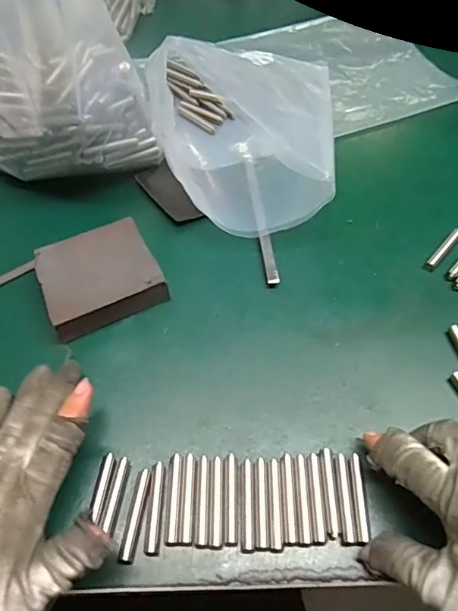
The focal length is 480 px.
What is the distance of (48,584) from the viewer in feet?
0.734

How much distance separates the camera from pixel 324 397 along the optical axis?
12.41 inches

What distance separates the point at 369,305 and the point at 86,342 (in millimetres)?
204

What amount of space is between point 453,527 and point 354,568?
0.065 m

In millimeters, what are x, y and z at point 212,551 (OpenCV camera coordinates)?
(-9, 135, 264)

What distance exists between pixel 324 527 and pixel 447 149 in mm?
363

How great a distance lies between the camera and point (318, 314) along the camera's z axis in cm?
34.8

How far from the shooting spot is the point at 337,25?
57.6 centimetres

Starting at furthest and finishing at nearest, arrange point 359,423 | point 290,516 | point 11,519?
point 359,423, point 290,516, point 11,519

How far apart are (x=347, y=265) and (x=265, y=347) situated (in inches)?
3.89

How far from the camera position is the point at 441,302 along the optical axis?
356 mm

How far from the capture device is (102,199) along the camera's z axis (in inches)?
16.81

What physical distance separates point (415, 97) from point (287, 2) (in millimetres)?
439

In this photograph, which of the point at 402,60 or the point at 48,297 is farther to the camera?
the point at 402,60

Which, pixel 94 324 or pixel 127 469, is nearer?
pixel 127 469

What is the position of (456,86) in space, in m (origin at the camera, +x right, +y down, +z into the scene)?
(0.238, -0.230, 0.504)

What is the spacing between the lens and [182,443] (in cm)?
29.5

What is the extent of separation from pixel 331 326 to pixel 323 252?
6.8cm

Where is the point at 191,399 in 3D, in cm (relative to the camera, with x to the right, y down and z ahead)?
(-2.4, 6.1, 31.3)

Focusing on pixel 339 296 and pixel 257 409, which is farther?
pixel 339 296

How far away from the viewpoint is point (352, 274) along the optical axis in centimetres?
36.9

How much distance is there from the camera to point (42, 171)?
0.399 metres

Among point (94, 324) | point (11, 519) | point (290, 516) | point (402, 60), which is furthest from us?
point (402, 60)
